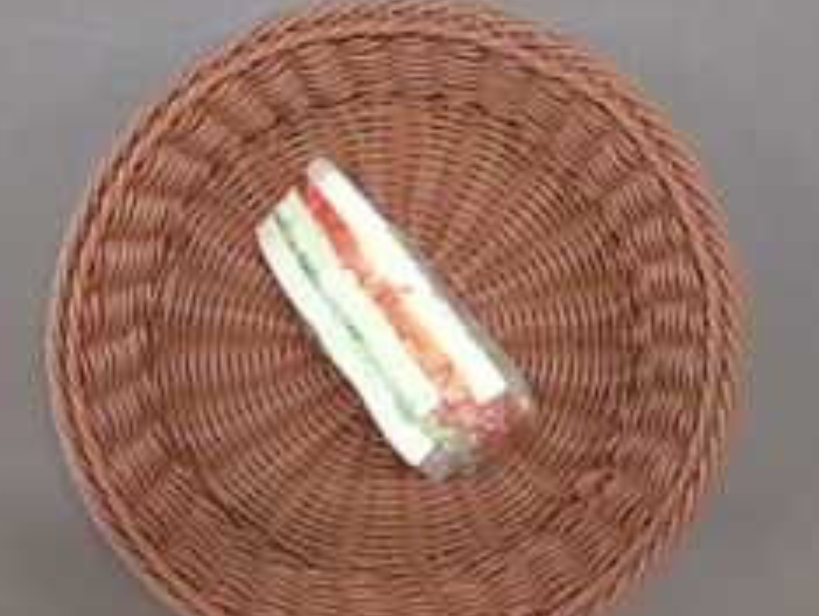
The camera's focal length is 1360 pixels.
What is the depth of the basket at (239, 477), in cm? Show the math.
Real size ≈ 28.9 cm
Edge pixels: (50, 341), (740, 341)
Size in the image = 740 - 50 = 690 px
Distance from the camera = focal length · real size / size in the image = 1360 · 28.9 / 690 = 57.0 cm
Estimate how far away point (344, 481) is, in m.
0.623
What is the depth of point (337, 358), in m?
0.532
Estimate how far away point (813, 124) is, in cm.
61.0
